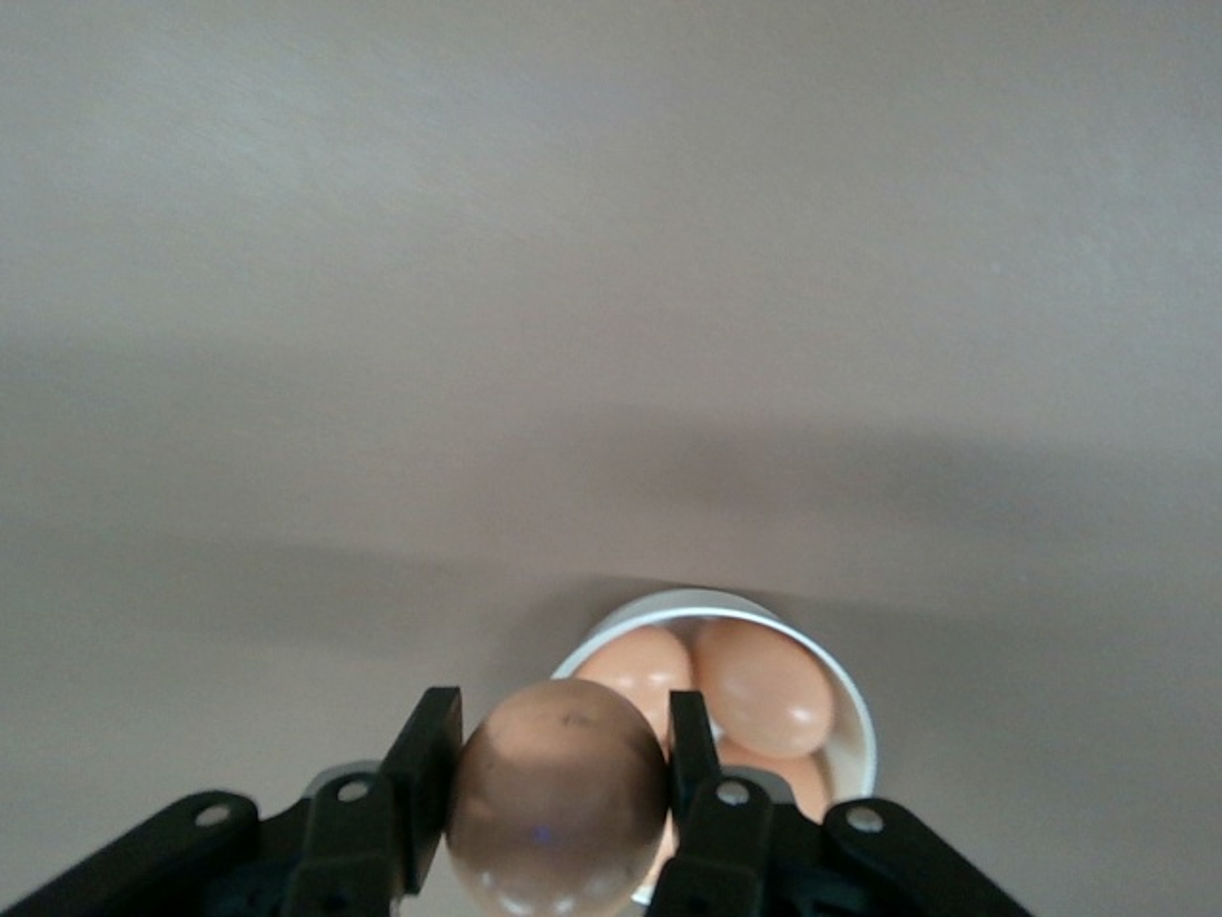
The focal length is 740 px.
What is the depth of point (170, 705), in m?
0.302
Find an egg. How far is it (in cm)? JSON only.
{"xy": [766, 688], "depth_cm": 23.6}
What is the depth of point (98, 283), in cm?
26.5
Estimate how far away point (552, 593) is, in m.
0.286
